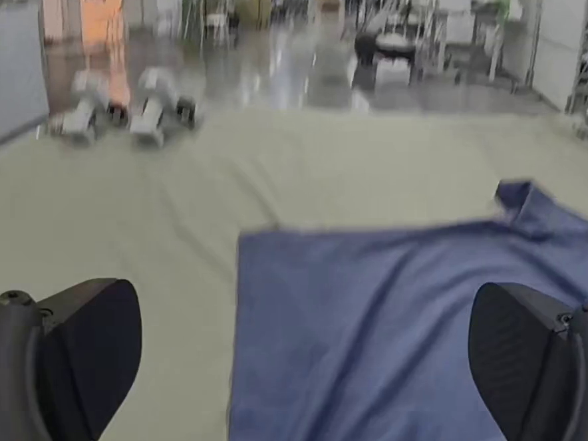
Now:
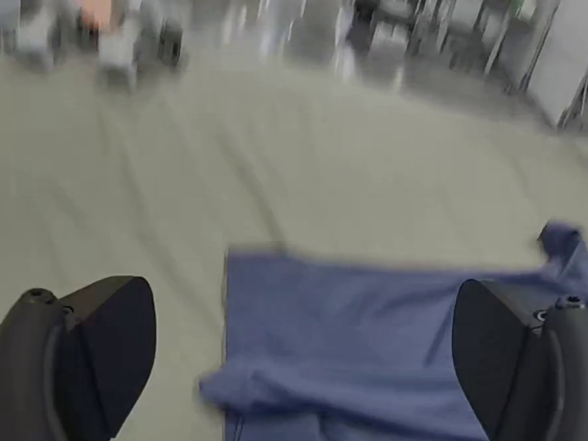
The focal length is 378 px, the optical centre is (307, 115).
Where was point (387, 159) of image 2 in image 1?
[366, 163]
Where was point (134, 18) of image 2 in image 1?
[155, 96]
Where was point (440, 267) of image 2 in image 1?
[403, 228]
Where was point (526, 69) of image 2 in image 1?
[527, 67]
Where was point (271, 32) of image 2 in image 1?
[287, 89]
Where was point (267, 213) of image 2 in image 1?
[269, 210]
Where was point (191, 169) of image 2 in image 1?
[213, 192]
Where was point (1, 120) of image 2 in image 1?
[66, 183]
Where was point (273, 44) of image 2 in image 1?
[291, 99]
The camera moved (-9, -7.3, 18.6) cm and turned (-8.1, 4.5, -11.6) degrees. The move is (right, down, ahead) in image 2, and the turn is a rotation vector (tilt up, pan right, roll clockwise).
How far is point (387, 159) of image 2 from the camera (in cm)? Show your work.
Match in image 1: (366, 163)
Lens distortion: small
Without the rotation = (366, 163) rotated by (8.1, -4.5, 11.6) degrees = (330, 117)
Disparity in x = 330 − 387 = -57 px
Pixels from centre = 330 − 307 = 23 px
Depth = (focal length × move right − pixels from centre × move ahead) ÷ disparity = (378 × (-9) − 23 × 18.6) ÷ (-57) = (-3402 − 427.8) ÷ (-57) = -3829.8 ÷ (-57) = 67.2 cm
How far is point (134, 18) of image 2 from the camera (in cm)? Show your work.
Match in image 1: (155, 96)
Lens distortion: too large to triangulate
Estimated depth ≈ 72.4 cm
